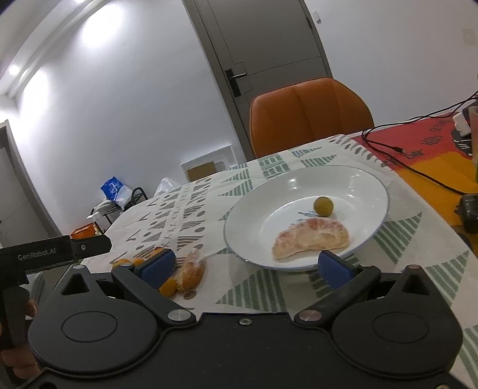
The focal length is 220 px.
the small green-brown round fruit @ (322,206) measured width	2.7 centimeters
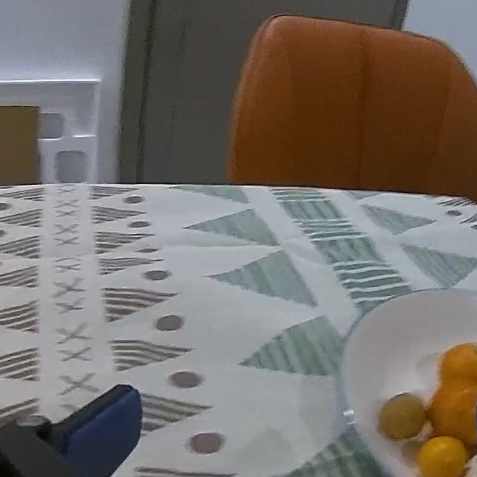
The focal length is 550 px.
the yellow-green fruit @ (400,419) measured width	2.4 centimeters
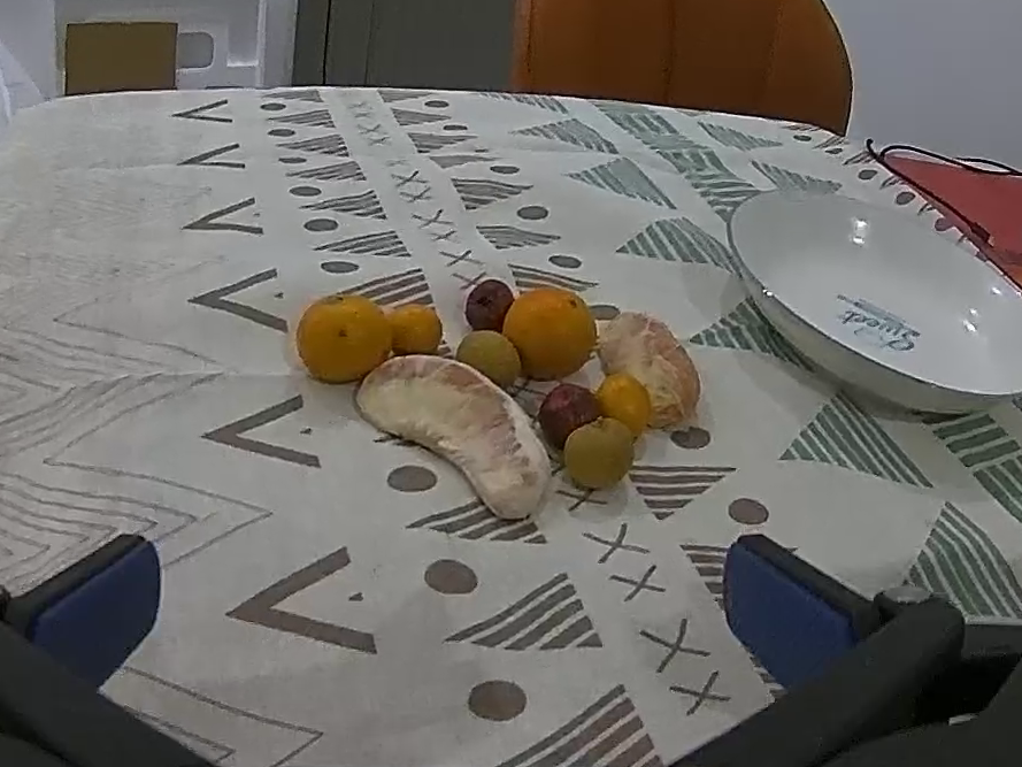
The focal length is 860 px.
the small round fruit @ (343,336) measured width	3.9 centimeters
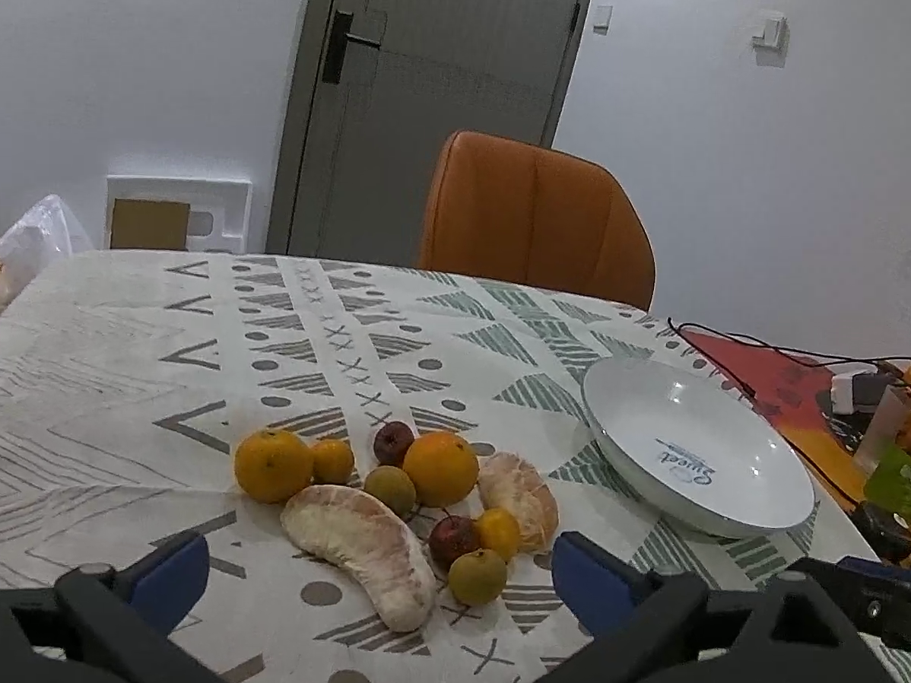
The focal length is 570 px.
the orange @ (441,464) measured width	3.5 centimeters
